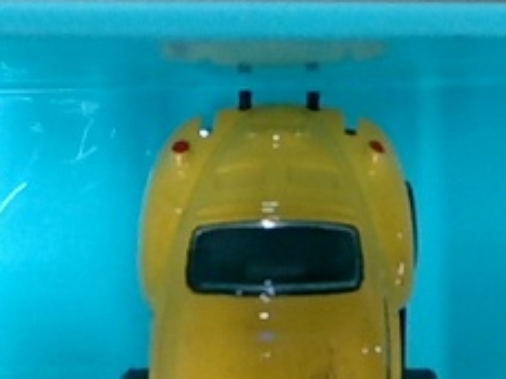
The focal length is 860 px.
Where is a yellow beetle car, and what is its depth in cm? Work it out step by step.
Position in the image: (276, 213)
Opposite edges: (152, 353), (400, 353)
Size in pixels = 400 − 152 = 248 px
Physical size ≈ 3.7 cm
Distance from the camera = focal length × physical size / size in pixels = 860 × 3.7 / 248 = 12.8 cm
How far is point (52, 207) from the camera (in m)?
0.18
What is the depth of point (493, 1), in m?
0.20
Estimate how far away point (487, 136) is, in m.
0.20
